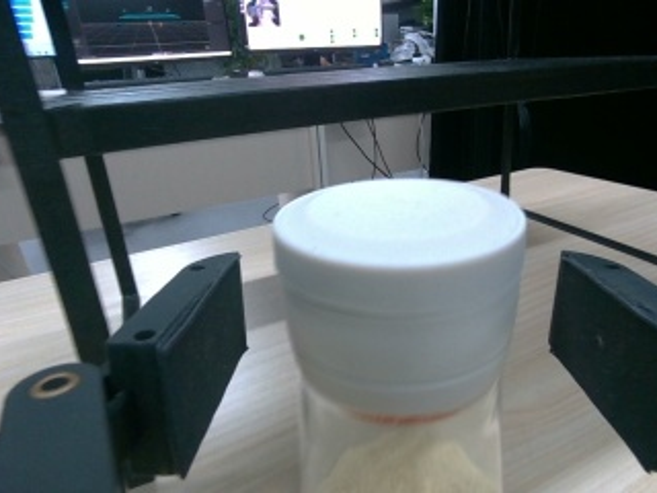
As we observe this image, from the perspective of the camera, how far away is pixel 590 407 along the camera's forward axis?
0.19 metres

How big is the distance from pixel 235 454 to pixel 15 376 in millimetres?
152

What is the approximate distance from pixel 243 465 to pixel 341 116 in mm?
144

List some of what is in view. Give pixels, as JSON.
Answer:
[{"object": "white lid", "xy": [399, 278]}]

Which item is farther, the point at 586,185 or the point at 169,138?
the point at 586,185

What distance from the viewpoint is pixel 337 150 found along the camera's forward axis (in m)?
1.52

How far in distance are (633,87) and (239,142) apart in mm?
1258

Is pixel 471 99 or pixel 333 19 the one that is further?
pixel 333 19

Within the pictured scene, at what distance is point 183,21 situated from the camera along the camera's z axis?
5.174 feet

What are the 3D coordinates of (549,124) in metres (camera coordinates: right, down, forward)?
(0.604, -0.334, 1.172)

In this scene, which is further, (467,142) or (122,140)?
(467,142)

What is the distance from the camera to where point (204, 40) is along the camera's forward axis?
63.97 inches

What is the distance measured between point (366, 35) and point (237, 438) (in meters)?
2.15

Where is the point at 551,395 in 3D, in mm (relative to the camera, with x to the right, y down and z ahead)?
(105, 70, 201)

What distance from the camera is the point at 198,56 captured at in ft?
5.36

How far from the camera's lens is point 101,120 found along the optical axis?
0.13 m

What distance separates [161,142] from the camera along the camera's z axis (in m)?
0.14

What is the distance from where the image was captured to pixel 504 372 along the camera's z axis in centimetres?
21.9
